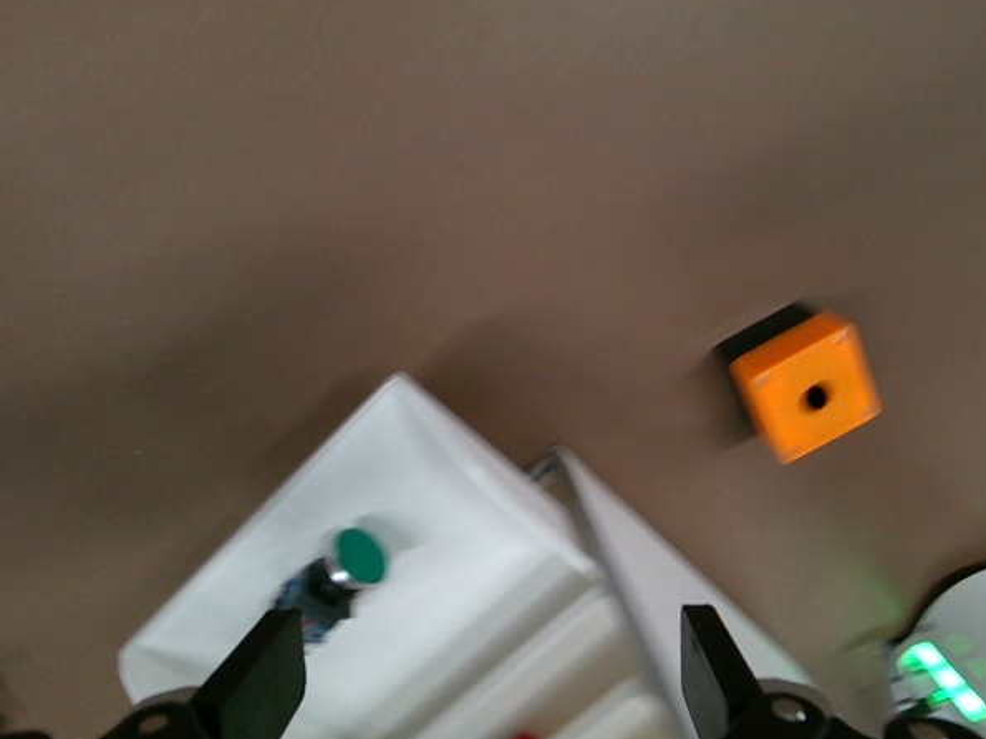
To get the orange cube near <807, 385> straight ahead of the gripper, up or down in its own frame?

up

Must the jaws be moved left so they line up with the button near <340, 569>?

yes

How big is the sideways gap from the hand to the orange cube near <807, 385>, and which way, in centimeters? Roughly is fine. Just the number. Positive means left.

-20

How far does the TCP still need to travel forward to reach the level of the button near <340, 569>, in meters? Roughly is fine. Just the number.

0.23

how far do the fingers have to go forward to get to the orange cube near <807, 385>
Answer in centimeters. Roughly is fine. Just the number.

27

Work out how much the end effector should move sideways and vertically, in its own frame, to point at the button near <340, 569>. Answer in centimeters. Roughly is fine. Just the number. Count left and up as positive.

11, -9

